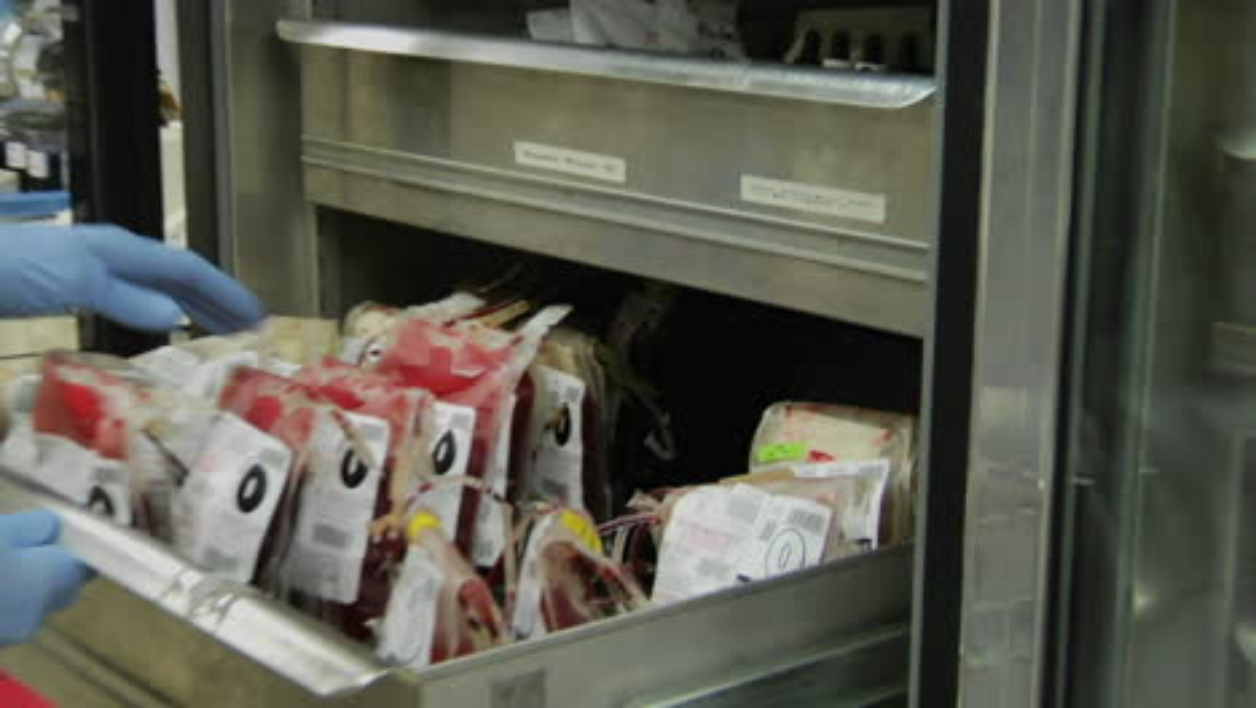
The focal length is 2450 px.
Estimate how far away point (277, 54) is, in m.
2.122
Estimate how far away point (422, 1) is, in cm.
215.5
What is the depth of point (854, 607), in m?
1.600
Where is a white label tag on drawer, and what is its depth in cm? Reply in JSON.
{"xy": [814, 199], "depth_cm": 165.6}
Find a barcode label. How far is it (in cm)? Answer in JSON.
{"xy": [229, 497], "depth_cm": 160.5}
